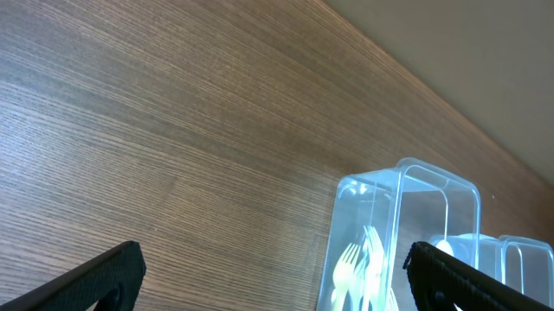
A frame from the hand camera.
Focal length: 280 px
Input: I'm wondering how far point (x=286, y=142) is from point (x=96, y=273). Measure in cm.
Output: 25.5
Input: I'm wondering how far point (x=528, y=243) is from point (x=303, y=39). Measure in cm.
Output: 37.7
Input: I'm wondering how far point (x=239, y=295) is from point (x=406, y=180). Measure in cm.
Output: 21.0
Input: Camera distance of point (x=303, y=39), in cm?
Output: 34.4
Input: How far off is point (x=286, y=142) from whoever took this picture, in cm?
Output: 31.6
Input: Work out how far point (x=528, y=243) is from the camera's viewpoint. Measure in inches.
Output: 13.6
